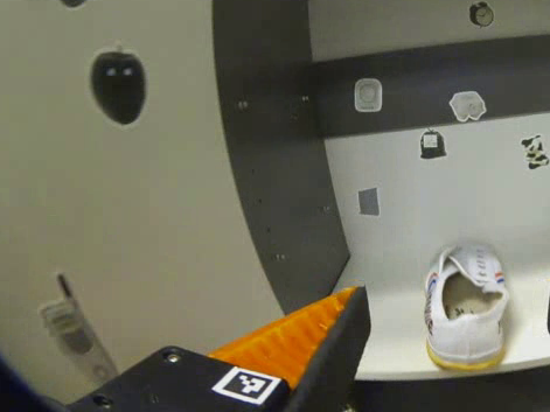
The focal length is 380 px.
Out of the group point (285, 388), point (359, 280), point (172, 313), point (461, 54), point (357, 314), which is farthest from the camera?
point (359, 280)

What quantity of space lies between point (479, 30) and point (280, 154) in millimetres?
296

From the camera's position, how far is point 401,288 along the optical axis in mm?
436

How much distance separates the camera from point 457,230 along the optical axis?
18.50 inches

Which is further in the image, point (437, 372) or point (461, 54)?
point (461, 54)

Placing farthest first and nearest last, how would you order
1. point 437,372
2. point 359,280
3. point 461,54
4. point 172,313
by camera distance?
point 359,280, point 461,54, point 437,372, point 172,313

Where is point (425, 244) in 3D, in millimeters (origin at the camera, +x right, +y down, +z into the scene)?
(207, 66, 498)

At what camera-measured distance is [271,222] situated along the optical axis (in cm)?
34.3

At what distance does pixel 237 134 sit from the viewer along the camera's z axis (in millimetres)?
297

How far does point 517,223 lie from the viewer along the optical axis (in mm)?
428

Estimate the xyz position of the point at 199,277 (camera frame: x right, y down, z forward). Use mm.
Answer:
(-50, 49, 224)

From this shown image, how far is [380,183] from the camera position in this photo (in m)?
0.491

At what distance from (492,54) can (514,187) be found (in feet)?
0.672

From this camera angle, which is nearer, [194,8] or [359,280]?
[194,8]

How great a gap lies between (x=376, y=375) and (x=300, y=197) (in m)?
0.222

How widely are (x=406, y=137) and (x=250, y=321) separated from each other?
0.331 metres

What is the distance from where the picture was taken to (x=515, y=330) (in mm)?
282

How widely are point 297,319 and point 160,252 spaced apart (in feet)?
0.301

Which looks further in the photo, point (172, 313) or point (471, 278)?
point (471, 278)

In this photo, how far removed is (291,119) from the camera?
40.4 centimetres

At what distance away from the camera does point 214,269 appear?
9.48 inches

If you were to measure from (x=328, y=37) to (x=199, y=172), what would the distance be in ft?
1.076

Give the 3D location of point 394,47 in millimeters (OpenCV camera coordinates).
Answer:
(140, -227, 412)
